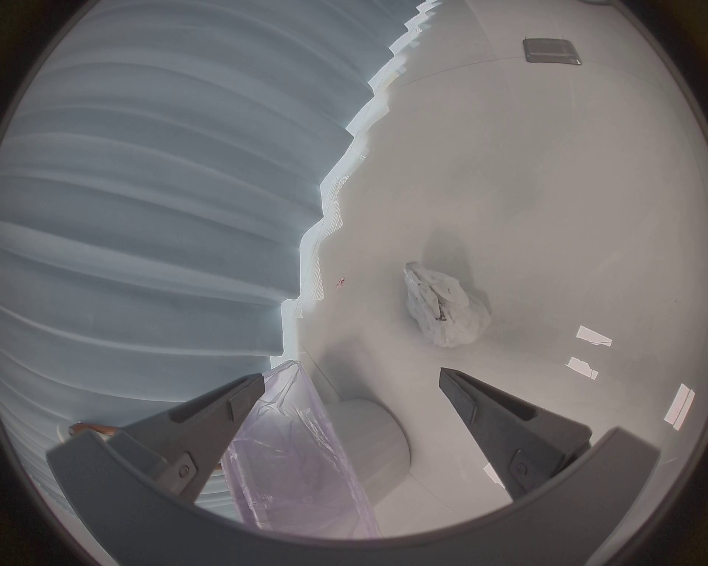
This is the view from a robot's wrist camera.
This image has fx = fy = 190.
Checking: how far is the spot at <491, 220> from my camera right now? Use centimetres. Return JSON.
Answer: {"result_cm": 21.6}
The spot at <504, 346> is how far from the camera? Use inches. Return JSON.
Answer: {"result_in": 7.0}
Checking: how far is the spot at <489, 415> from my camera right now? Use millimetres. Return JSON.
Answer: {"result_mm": 54}
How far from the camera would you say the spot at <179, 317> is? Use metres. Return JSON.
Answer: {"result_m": 0.374}
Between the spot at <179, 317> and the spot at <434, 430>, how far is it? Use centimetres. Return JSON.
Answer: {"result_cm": 58.7}
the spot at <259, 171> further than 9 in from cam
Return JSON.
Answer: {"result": true}
